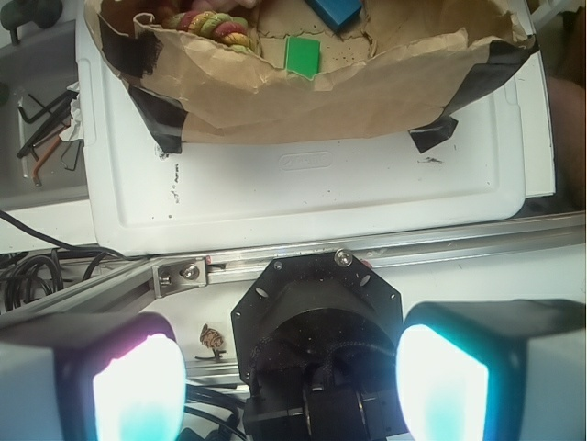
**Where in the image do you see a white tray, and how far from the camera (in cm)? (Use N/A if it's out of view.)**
(x=304, y=187), 27 cm

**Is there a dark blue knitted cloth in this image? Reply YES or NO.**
NO

